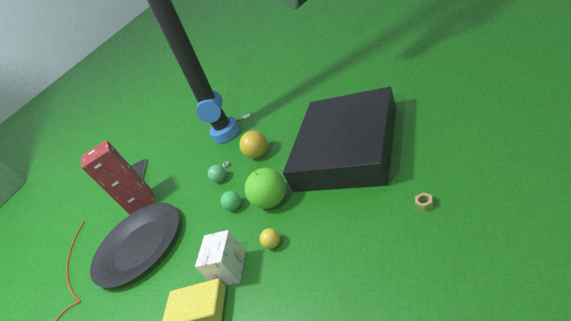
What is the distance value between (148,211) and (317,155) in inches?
17.89

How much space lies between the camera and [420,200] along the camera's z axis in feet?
1.919

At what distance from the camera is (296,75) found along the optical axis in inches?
44.65

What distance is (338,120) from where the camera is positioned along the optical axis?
753 millimetres

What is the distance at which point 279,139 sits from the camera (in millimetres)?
900

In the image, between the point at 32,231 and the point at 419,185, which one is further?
the point at 32,231

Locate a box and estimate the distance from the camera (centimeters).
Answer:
(117, 178), 84.9 centimeters

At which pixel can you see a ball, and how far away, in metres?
(216, 173), 0.837 metres

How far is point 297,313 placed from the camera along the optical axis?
0.529m

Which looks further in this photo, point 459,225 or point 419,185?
point 419,185

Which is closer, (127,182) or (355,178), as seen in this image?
(355,178)

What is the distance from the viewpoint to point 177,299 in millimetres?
600

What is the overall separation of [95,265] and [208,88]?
49.6 cm

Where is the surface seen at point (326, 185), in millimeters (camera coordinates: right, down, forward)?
(79, 47, 686)

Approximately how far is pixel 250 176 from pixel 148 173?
1.569 feet

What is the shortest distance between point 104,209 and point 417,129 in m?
0.848

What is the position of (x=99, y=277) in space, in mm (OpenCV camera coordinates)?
(-395, 249, 755)

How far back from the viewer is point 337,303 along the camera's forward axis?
516 millimetres

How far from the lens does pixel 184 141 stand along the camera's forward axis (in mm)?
1107
